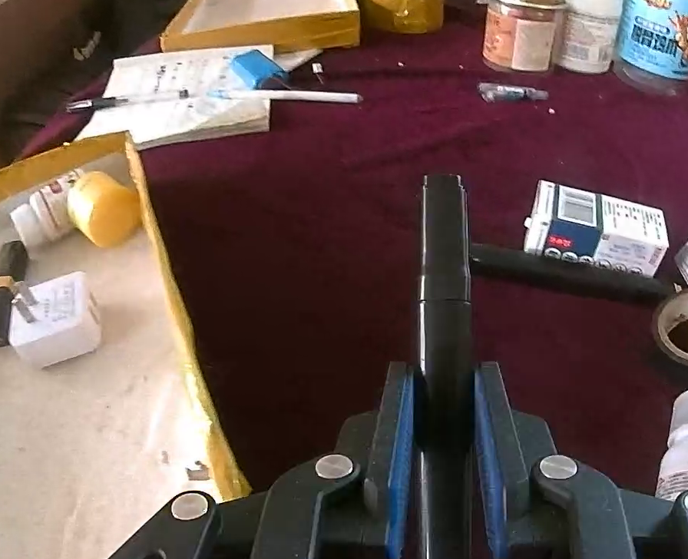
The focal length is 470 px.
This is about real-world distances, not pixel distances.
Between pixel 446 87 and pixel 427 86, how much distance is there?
0.019 metres

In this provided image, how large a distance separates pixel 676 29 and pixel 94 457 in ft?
1.950

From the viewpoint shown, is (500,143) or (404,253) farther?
(500,143)

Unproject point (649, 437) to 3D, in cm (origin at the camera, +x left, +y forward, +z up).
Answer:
(-13.2, 16.9, -7.4)

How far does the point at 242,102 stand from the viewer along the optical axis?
39.5cm

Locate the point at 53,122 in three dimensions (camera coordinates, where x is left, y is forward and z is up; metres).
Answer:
(0.318, 0.412, 0.155)

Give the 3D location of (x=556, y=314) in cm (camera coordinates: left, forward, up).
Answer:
(-10.7, 22.2, -1.9)

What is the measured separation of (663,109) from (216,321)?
465mm

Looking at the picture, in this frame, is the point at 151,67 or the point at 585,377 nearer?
the point at 585,377

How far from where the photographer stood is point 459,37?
20.61 inches

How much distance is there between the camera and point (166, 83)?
43.5 centimetres

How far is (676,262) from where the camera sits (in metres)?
0.222

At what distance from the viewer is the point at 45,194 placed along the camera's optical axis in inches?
10.37

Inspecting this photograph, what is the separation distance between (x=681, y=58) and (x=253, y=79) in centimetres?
45.2

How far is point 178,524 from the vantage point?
70 millimetres

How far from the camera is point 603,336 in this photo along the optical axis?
0.689ft

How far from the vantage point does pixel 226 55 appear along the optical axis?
45.5 centimetres

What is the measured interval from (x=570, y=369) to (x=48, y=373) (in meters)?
0.265

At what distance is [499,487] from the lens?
0.075m

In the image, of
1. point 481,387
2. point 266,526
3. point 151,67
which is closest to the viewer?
point 266,526

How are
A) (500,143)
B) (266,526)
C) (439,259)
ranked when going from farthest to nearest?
1. (500,143)
2. (439,259)
3. (266,526)

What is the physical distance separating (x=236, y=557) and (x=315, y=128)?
0.339 metres

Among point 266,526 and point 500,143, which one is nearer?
point 266,526
